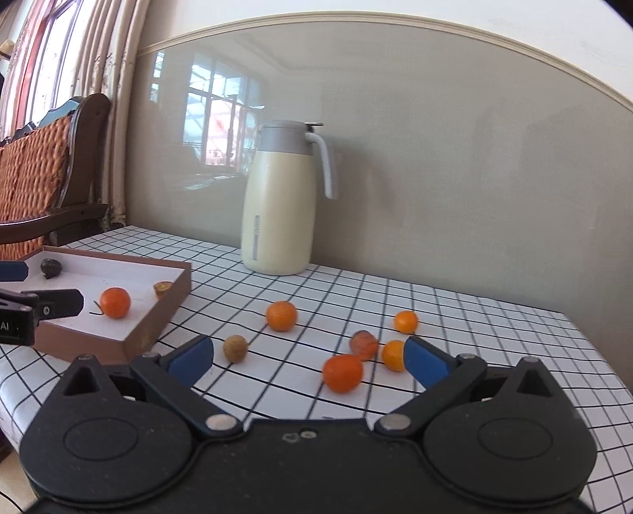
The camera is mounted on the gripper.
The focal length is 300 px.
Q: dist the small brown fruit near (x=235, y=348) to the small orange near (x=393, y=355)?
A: ~16.3 centimeters
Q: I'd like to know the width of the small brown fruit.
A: ~2.6 centimeters
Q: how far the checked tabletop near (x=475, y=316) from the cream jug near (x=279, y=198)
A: ~38.9 centimeters
